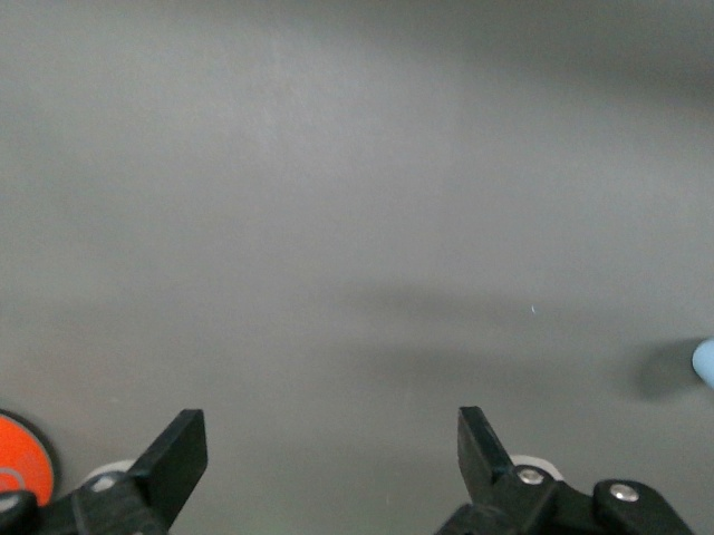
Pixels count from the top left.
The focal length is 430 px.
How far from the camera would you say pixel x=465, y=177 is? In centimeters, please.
Pixel x=465, y=177 sits about 49.9 cm away.

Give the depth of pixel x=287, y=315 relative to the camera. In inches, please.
That's 21.0 in.

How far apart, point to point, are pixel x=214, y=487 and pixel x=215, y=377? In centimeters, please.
Straight line: 16.3 cm.

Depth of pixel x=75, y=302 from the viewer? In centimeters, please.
Looks like 53.1 cm.

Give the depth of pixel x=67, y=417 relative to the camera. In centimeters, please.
Roughly 56.4 cm from the viewpoint.

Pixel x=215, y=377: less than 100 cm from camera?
yes

